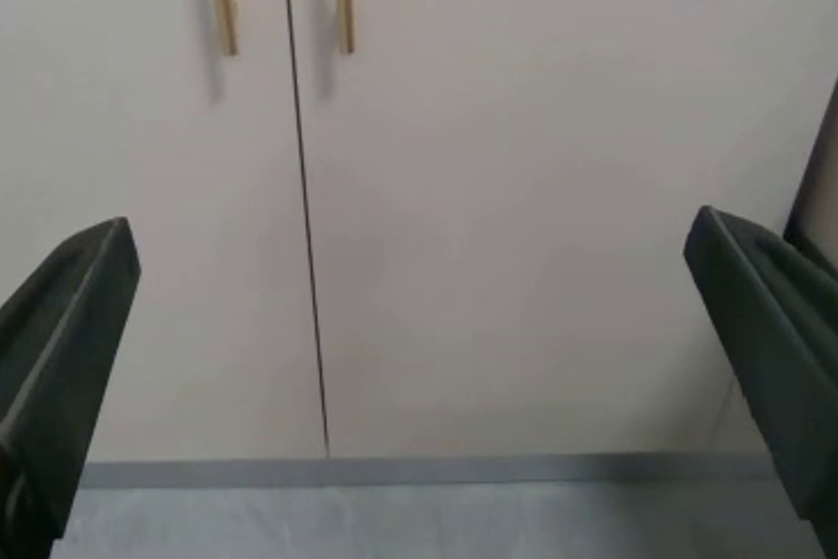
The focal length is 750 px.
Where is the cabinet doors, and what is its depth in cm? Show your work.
Position in the image: (544, 103)
Endpoints: (307, 154), (807, 154)
Size in the image = 807 − 307 = 500 px
Physical size ≈ 41.2 cm
Depth = focal length × physical size ÷ size in the image = 750 × 41.2 ÷ 500 = 61.8 cm
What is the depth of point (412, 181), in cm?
61.6
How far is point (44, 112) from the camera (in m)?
0.56
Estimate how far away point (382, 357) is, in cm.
73.5
